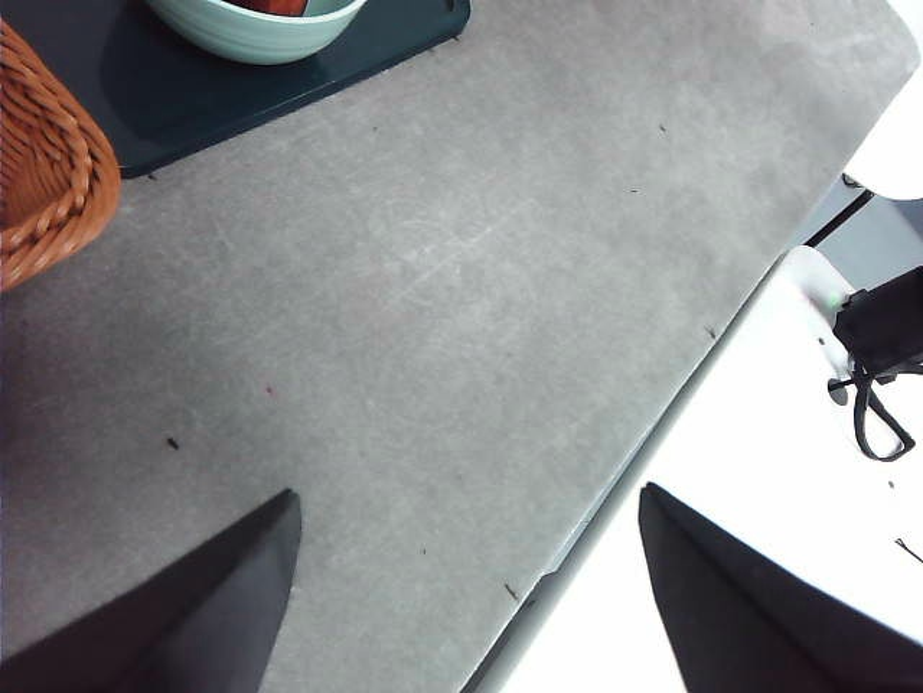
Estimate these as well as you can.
> Is the bowl at <253, 36> at a distance of less than 59cm from the tips of the gripper fingers? (yes/no)
yes
